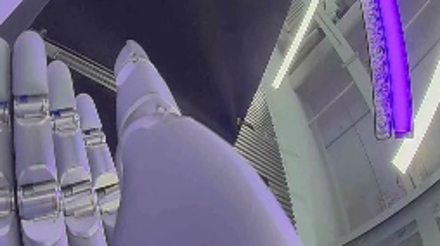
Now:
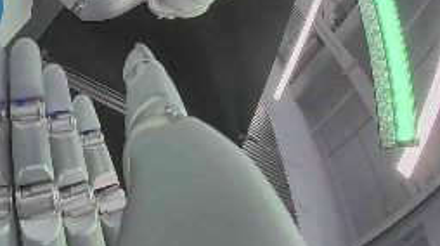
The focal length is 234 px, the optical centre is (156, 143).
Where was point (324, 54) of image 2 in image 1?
[324, 46]
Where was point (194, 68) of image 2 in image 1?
[194, 51]
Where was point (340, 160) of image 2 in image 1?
[336, 152]
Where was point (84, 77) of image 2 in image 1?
[85, 58]
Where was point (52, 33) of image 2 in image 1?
[52, 12]
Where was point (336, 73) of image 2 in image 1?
[336, 65]
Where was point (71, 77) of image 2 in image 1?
[70, 55]
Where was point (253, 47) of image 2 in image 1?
[253, 33]
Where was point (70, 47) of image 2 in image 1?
[69, 26]
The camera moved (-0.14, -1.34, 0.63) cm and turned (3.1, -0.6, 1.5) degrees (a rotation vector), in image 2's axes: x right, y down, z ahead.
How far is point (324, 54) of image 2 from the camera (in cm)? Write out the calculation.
Match in image 1: (324, 46)
Lens distortion: too large to triangulate
Depth by eye ~ 250.5 cm
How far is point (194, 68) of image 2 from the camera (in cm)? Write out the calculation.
Match in image 1: (194, 51)
Lens distortion: too large to triangulate
Depth by eye ~ 121.0 cm
